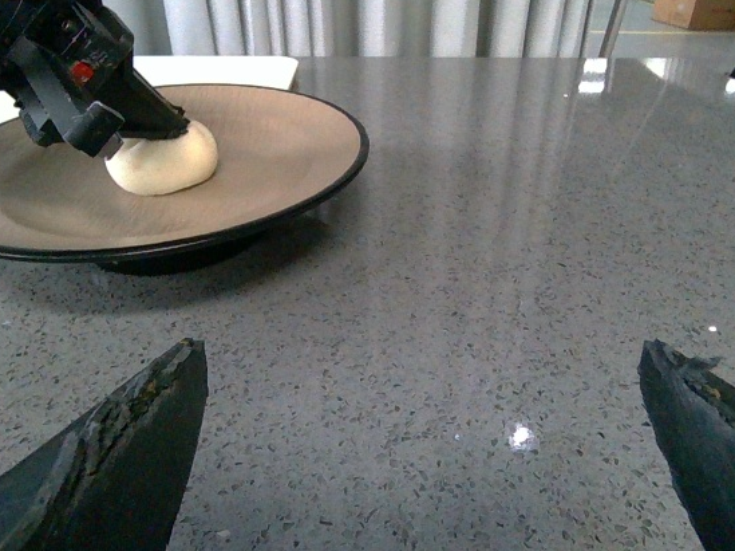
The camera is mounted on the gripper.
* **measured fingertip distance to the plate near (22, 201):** 25.8 centimeters
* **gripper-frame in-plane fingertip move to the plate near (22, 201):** left by 18.8 centimeters, down by 5.2 centimeters
